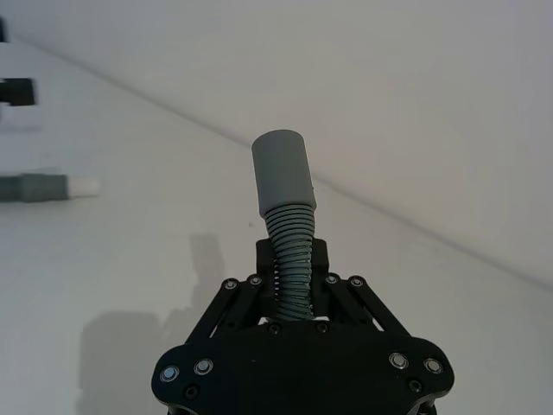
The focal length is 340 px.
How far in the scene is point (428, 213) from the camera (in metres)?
0.431

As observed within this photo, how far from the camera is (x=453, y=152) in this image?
379 mm

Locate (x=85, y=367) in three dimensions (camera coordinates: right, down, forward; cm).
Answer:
(-13.1, 10.9, 22.8)

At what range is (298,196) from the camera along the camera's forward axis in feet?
0.555

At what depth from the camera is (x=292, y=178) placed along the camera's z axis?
171 millimetres

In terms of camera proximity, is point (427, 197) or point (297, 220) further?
point (427, 197)

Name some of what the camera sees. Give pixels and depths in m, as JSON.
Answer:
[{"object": "hollow cuff", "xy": [284, 173], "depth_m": 0.172}]

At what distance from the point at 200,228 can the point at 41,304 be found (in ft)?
0.478

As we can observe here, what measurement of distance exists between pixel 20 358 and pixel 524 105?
0.468 meters

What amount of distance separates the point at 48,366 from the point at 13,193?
166mm

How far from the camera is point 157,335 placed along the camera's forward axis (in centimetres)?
25.7

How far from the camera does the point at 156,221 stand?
33.9 cm

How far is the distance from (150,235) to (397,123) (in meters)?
0.298

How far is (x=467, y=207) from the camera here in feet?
1.320

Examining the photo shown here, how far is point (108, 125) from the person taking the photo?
0.438 m

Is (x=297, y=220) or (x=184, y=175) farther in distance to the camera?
(x=184, y=175)

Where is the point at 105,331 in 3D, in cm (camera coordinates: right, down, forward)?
(-12.8, 9.2, 24.9)

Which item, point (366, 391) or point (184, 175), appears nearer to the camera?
point (366, 391)
